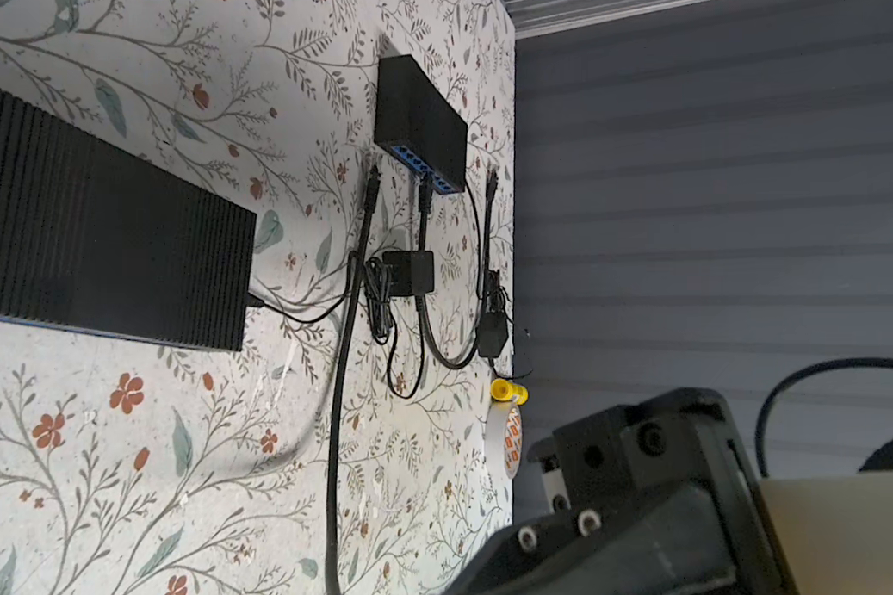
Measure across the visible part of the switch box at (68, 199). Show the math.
Physical size: about 6.5 cm
Edges: (50, 327), (79, 129)
Size in the image = sqrt((79 - 50)^2 + (327 - 129)^2) = 200 px
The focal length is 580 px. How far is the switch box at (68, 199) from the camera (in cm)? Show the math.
Distance from the camera = focal length * physical size / size in the image = 580 * 6.5 / 200 = 18.9 cm
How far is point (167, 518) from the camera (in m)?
0.274
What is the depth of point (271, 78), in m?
0.345
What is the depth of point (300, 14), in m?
0.370
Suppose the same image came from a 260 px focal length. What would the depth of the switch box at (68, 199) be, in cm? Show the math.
Distance from the camera = focal length * physical size / size in the image = 260 * 6.5 / 200 = 8.4 cm
